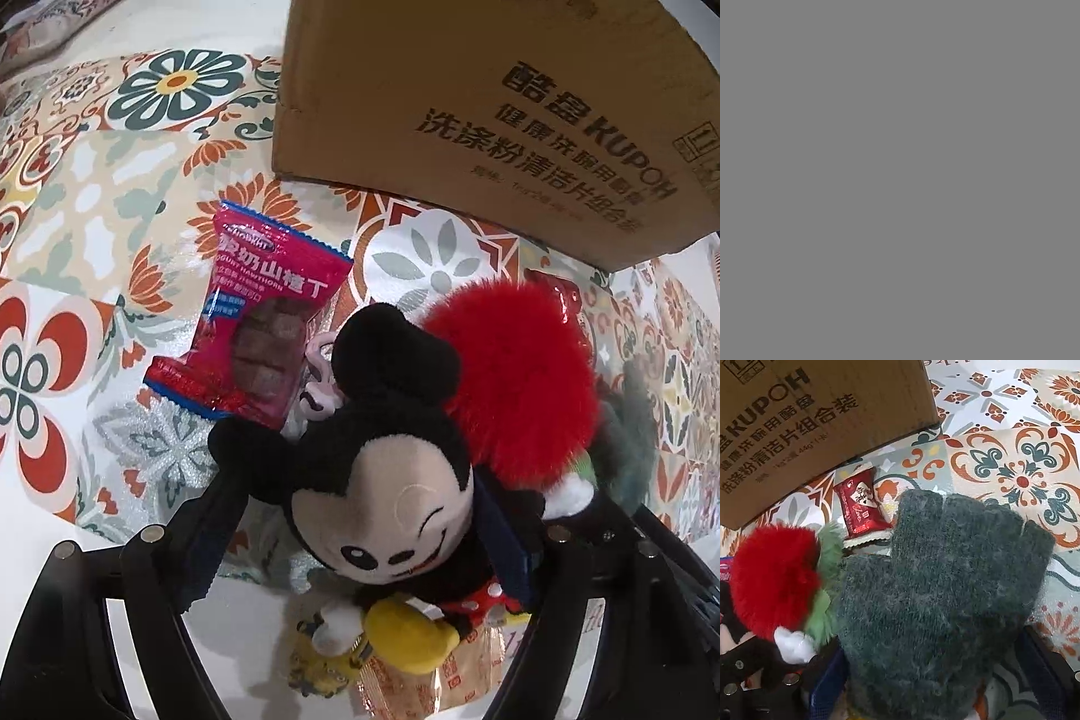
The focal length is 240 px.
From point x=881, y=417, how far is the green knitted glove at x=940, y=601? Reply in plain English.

Somewhere around 0.132 m.

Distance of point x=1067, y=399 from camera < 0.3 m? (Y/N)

Y

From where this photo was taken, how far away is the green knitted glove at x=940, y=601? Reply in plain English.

Close to 0.091 m.

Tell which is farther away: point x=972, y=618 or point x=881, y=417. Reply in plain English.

Probably point x=881, y=417.

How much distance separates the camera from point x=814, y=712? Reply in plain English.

Point x=814, y=712 sits about 0.060 m away.

